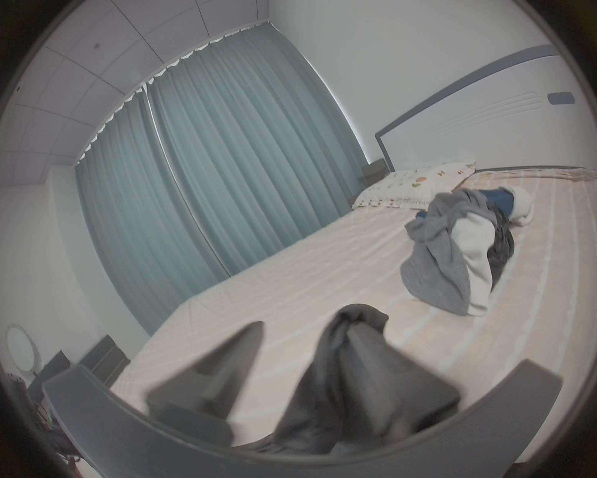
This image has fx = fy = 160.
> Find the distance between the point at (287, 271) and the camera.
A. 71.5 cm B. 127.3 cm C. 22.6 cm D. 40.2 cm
A.
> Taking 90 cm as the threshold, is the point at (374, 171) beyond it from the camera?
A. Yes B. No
A.
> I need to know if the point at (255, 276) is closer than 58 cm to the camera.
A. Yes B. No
B.
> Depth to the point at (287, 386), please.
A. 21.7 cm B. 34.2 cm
A.
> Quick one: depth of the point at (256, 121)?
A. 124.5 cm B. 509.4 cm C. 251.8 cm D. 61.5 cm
A.
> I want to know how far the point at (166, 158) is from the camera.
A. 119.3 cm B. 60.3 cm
A.
